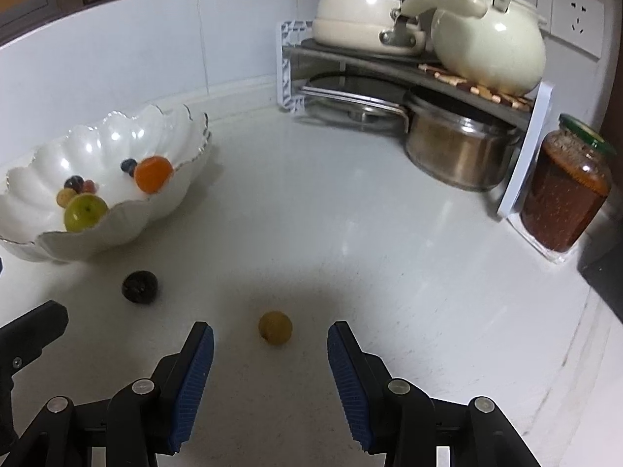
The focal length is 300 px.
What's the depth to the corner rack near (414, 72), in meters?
0.280
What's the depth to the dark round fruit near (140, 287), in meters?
0.212
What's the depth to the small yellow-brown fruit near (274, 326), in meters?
0.189
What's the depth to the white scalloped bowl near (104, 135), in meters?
0.374
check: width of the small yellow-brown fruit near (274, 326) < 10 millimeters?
No
